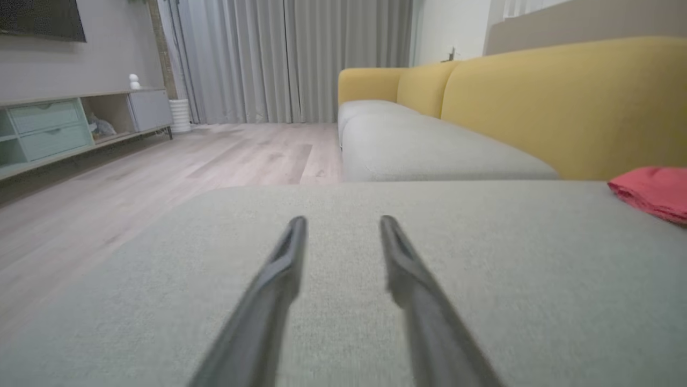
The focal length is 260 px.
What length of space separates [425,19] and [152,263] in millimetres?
3338

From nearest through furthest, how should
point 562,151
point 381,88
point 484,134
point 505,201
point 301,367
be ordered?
1. point 301,367
2. point 505,201
3. point 562,151
4. point 484,134
5. point 381,88

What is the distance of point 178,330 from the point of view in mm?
203

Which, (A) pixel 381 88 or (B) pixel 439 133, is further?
(A) pixel 381 88

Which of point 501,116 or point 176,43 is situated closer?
point 501,116

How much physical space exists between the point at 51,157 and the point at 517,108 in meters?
2.367

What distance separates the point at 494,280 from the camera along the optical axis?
0.239m

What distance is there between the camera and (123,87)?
2.328 m

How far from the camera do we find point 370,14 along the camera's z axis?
3.149 m

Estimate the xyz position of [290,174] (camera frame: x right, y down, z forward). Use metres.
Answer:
(-0.330, -0.194, 1.659)

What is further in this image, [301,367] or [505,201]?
[505,201]

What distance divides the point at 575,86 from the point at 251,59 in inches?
138.92

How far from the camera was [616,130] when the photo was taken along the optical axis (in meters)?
0.590

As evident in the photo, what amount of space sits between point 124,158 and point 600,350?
2686 millimetres

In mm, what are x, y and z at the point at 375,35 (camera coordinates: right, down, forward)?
(418, -2130, 3253)

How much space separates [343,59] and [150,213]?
3.020 meters

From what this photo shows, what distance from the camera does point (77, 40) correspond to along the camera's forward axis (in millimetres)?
1800

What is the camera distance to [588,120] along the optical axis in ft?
2.115

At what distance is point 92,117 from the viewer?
6.403 feet

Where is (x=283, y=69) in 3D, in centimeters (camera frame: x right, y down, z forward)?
(-77.3, -175.5, 336.9)

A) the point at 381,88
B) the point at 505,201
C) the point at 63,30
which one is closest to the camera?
the point at 505,201

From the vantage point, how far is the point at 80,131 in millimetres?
1614

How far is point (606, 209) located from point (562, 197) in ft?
0.183
